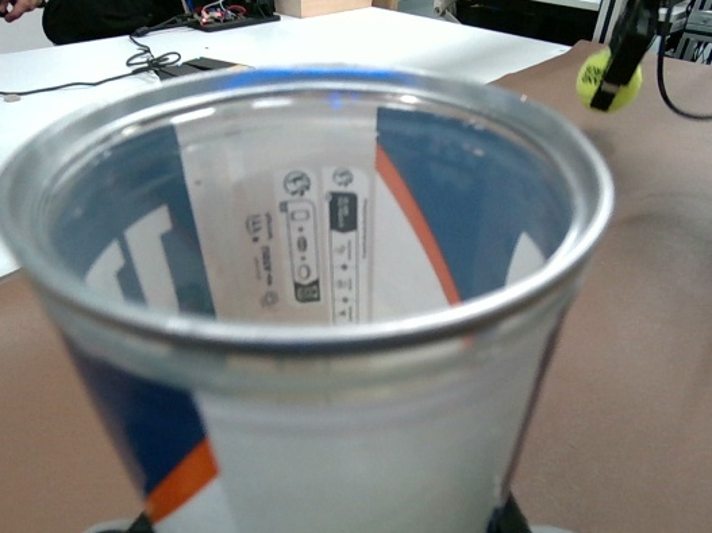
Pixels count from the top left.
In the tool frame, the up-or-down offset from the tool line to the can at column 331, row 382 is 6.0 centimeters up.
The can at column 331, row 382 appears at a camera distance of 7.0 centimeters.
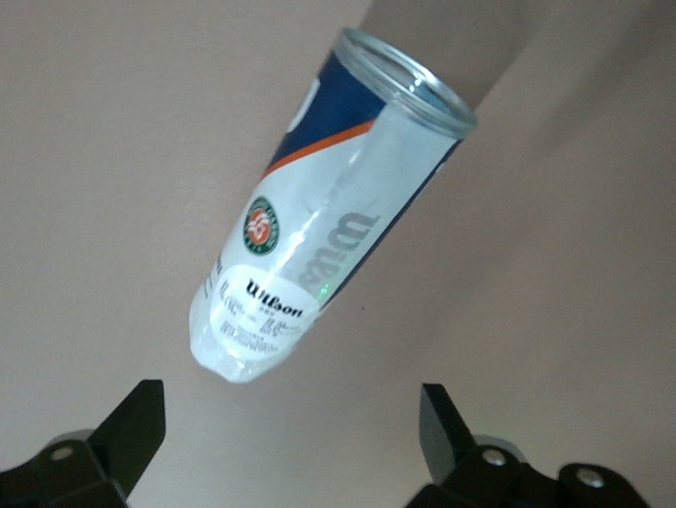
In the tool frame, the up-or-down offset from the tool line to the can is 7.6 centimeters up.
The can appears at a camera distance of 19.4 centimeters.
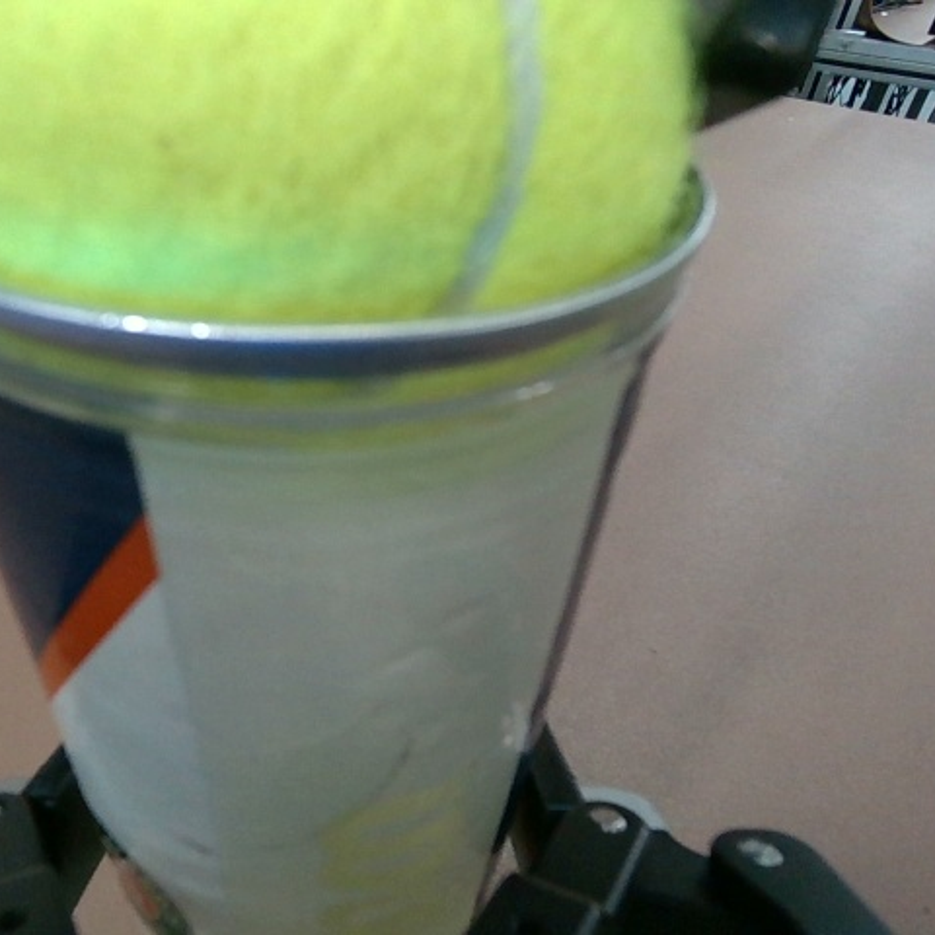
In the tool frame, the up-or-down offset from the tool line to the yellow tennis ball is 9.5 centimeters up.
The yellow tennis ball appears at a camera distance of 5.4 centimeters.
